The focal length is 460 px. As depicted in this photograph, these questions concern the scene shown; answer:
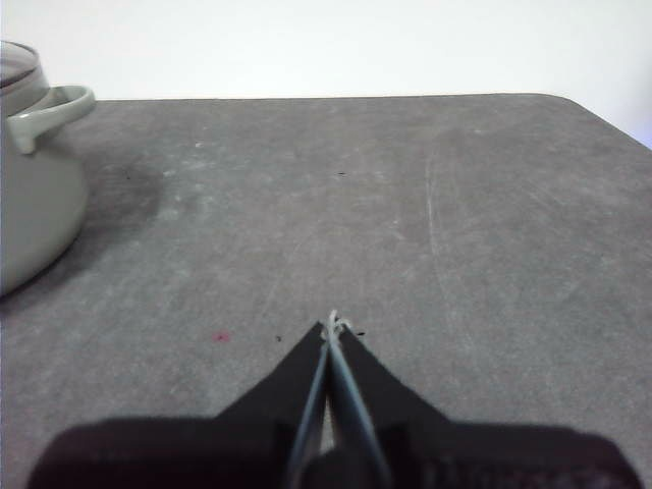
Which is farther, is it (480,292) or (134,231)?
(134,231)

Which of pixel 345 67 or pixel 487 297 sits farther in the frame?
pixel 345 67

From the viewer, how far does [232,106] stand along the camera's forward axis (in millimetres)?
690

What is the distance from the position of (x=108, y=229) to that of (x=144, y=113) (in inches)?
12.72

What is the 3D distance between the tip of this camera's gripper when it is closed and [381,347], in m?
0.159

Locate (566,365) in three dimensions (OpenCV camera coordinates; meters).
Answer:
(0.138, 0.073, 0.274)

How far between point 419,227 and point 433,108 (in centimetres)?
34.5

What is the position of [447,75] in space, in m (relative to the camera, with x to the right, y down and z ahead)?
(0.178, -0.262, 0.723)

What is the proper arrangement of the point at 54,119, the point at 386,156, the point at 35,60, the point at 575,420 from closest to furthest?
the point at 575,420, the point at 54,119, the point at 35,60, the point at 386,156

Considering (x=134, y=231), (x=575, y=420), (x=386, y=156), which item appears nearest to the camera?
(x=575, y=420)

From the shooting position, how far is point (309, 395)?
0.292ft

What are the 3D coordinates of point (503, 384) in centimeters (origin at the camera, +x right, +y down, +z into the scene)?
(9.6, 8.1, 26.2)

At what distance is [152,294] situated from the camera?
32.6cm

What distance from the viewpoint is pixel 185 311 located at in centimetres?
31.2

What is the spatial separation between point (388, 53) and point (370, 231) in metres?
0.416

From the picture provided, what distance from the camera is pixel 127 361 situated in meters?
0.275

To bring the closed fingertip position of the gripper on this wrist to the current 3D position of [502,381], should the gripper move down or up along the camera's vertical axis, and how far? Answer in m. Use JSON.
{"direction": "down", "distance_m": 0.054}

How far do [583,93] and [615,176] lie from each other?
0.327 meters

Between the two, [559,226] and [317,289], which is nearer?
[317,289]

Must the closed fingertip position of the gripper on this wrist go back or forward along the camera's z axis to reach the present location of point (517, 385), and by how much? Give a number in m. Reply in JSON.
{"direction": "forward", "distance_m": 0.128}

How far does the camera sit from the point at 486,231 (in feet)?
1.307

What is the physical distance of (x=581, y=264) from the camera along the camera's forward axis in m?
0.358

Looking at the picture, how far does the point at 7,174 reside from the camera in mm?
284

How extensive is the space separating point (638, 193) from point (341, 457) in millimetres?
480

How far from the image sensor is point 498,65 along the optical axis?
0.717 m

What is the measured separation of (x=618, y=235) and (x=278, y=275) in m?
0.289

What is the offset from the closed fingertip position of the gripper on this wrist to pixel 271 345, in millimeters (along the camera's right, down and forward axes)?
(-39, 38, 153)
